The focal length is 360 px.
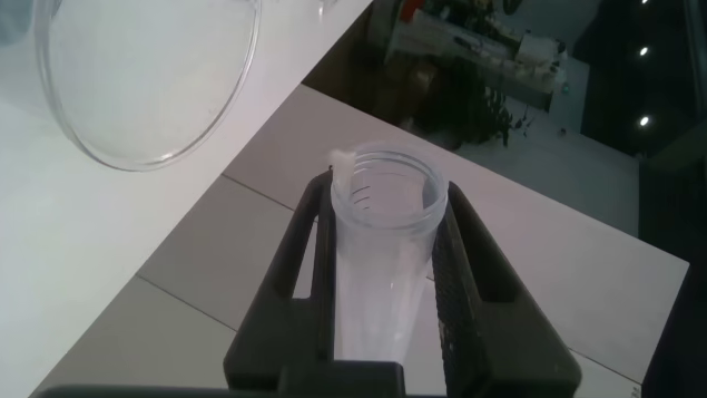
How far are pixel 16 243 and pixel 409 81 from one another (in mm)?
3380

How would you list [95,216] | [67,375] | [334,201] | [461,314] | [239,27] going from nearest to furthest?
[461,314] → [334,201] → [95,216] → [239,27] → [67,375]

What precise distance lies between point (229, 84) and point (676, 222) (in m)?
3.971

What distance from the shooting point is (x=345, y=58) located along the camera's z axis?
3.091 metres

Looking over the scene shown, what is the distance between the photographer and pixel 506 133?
3490mm

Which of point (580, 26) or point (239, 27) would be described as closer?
point (239, 27)

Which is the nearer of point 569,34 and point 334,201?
point 334,201

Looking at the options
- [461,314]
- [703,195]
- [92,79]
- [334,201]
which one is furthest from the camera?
[703,195]

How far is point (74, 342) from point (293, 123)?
1.030 metres

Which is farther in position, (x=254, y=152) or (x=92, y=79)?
(x=254, y=152)

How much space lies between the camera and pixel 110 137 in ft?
0.713

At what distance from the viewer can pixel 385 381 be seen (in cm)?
6.0

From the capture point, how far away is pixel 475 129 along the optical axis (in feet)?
11.141

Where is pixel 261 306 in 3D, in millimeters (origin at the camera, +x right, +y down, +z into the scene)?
(-20, 23, 76)

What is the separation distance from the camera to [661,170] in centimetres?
340.6

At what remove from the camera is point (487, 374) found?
64mm

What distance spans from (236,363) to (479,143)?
11.841 ft

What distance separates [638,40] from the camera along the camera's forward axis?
325.1 centimetres

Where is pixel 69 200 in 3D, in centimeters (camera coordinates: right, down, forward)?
(-16.7, 0.1, 20.9)

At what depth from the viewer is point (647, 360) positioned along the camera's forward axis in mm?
984

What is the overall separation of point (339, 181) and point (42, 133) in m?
0.163

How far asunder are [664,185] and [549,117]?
3.923 ft

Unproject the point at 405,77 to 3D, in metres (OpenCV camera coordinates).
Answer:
(0.477, -1.104, 3.300)
